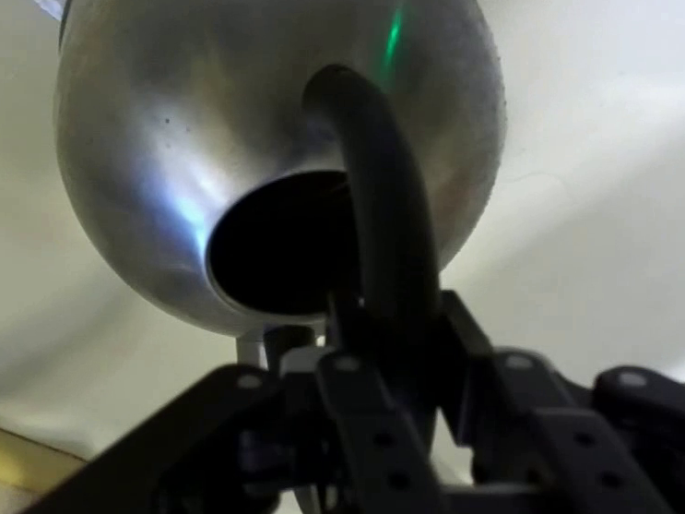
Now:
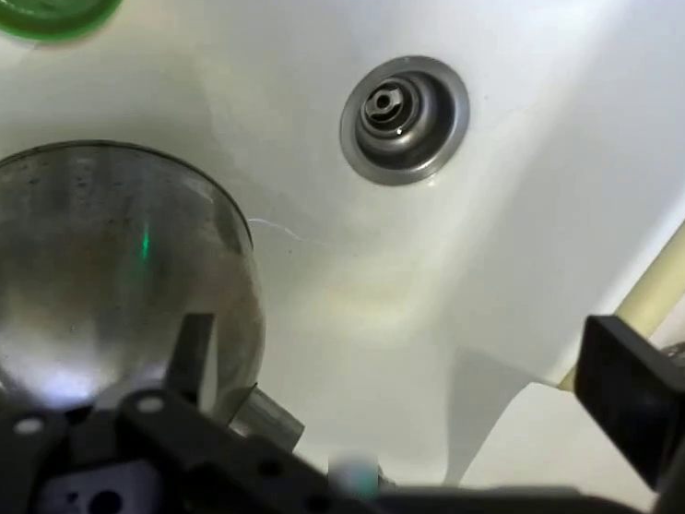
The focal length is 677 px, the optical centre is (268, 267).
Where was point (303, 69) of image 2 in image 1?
hidden
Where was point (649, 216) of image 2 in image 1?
hidden
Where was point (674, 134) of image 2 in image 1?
out of view
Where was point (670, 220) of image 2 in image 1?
hidden
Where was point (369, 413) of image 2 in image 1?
hidden
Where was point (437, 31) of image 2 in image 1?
[504, 58]
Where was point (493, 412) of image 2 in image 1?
hidden
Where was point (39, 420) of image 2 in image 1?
on the gripper
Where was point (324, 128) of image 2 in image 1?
hidden
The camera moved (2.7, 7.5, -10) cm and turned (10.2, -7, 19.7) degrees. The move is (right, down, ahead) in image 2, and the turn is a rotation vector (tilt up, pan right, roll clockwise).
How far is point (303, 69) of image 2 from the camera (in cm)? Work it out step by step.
In image 1: hidden, so can't triangulate
Depth ≈ 52.1 cm
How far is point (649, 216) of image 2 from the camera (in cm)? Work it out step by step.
In image 1: hidden, so can't triangulate
Depth ≈ 46.1 cm
